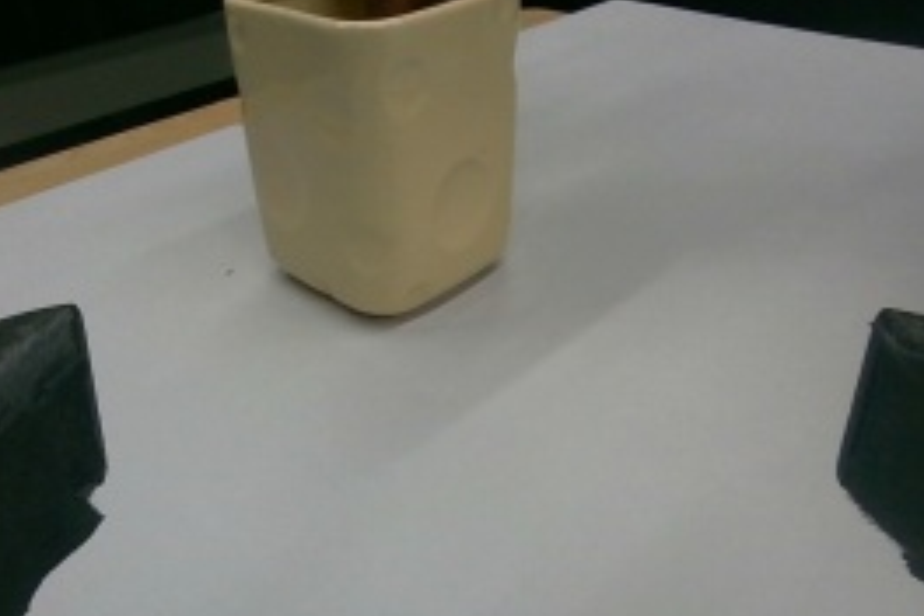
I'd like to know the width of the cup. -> Approx. 9.8cm
